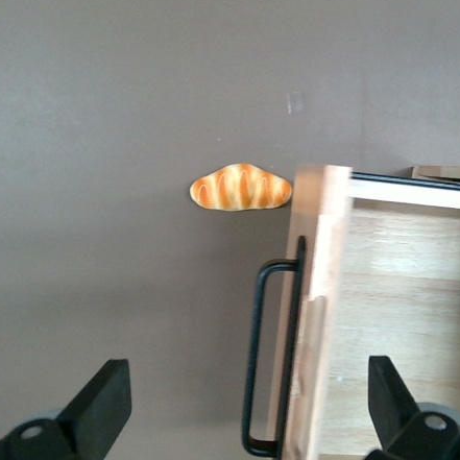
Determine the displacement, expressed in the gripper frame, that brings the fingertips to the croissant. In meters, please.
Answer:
0.033 metres left, 0.029 metres up and 0.376 metres forward from the fingertips.
